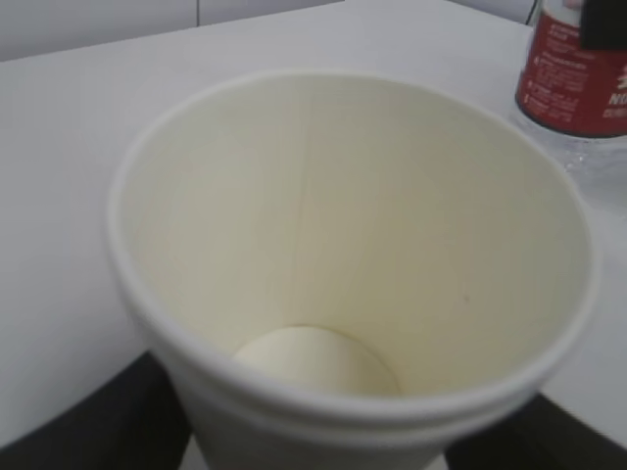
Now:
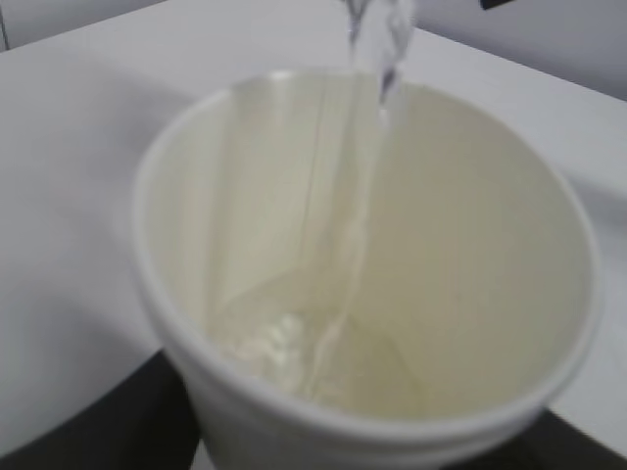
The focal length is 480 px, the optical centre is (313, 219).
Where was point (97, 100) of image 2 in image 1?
[265, 64]
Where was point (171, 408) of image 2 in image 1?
on the gripper
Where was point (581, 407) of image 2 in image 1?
out of view
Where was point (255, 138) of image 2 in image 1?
out of view
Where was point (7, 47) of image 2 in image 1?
[196, 25]
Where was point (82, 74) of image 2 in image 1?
[254, 47]
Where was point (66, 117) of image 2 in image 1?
[240, 73]
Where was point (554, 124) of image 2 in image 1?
out of view
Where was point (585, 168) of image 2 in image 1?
out of view
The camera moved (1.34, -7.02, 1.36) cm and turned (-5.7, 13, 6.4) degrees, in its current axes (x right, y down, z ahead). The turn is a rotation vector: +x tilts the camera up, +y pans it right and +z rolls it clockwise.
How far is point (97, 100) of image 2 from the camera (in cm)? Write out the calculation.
Same point in image 1: (265, 64)
Lens distortion: small
With the camera's turn undone = (265, 64) rotated by (5.7, -13, -6.4) degrees = (124, 12)
Disparity in y = 12 - 100 = -88 px
Pixels from centre = 12 - 219 = -207 px
Depth = (focal length * move down - pixels from centre * move ahead) / disparity = (480 * (-7.02) - (-207) * 1.36) / (-88) = (-3369.6 - (-281.52)) / (-88) = -3088.08 / (-88) = 35.1 cm
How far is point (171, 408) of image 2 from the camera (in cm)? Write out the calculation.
Same point in image 1: it moves with the camera, so can't triangulate
Depth ~ 7.9 cm
